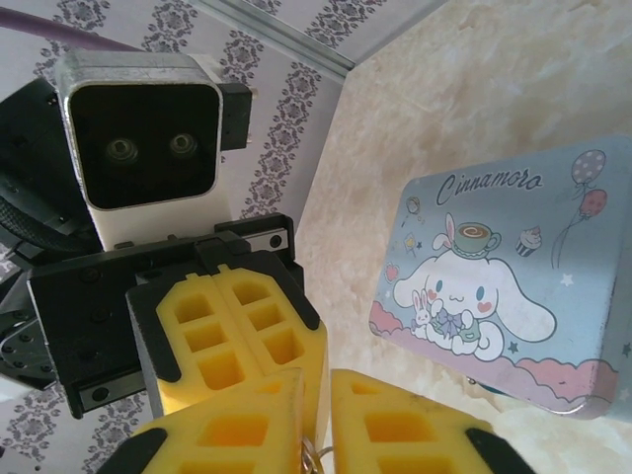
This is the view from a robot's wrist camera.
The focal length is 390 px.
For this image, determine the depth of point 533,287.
Around 0.191 metres
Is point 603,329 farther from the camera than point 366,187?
No
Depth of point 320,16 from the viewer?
Around 0.699 metres
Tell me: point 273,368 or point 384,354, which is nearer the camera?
Point 273,368
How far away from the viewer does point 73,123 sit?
Around 0.103 metres
